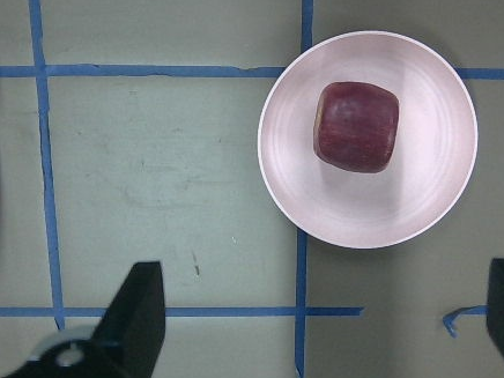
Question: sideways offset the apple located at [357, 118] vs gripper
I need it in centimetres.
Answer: 3.8 centimetres to the right

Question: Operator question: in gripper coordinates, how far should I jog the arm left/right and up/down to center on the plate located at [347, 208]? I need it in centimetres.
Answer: 3.8 centimetres to the right, 9.3 centimetres down

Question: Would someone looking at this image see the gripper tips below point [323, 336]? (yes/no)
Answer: no

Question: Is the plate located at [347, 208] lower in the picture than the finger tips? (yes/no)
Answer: no

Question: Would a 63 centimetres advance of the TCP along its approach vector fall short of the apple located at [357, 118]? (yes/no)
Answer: no

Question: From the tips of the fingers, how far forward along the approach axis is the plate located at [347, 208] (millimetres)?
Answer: 335 millimetres

